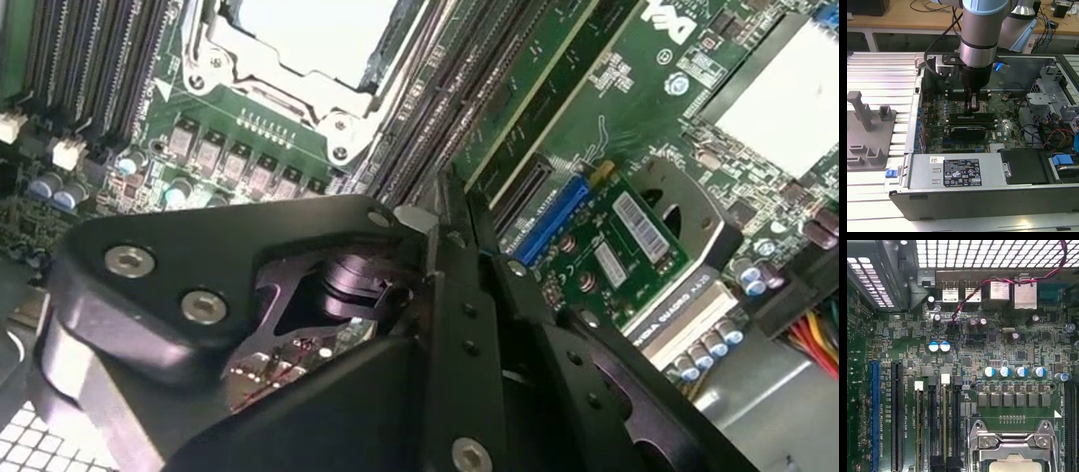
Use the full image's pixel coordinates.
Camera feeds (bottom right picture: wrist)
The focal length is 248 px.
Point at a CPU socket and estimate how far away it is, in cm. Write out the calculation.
Pixel: (1014, 469)
Edge pixels: (965, 458), (1058, 461)
Apparent size = √((1058 − 965)² + (461 − 458)²) = 93 px
True size ≈ 7.6 cm
Depth = focal length × true size / apparent size = 248 × 7.6 / 93 = 20.3 cm
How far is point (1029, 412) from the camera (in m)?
0.21
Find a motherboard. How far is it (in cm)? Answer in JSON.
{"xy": [1011, 349], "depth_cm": 20.7}
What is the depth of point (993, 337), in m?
0.21
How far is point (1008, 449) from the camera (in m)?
0.20
